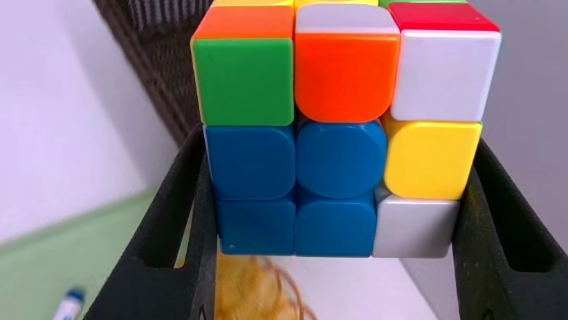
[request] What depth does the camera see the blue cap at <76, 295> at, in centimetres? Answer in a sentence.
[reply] The distance from the camera to the blue cap at <76, 295> is 35.3 centimetres.
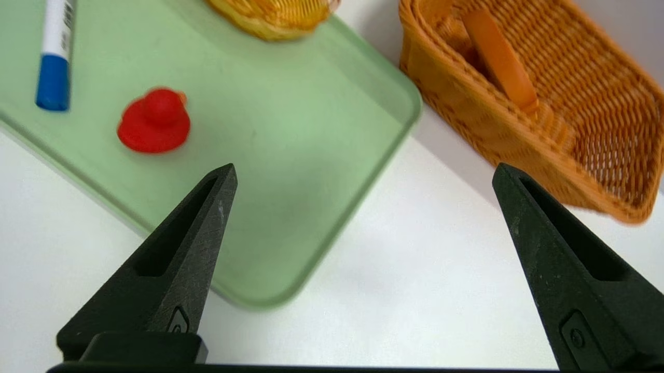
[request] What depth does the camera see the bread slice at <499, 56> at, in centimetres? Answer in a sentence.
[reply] The distance from the camera to the bread slice at <499, 56> is 26.9 centimetres.
